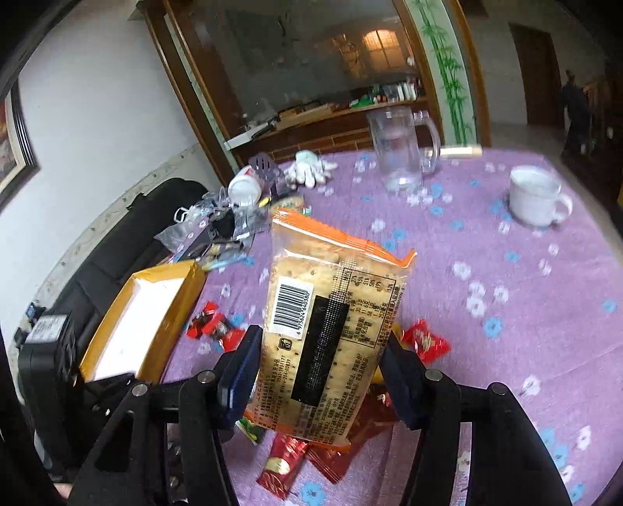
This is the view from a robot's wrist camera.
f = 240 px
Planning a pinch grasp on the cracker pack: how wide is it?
5.6 centimetres
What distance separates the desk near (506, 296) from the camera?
19.3 centimetres
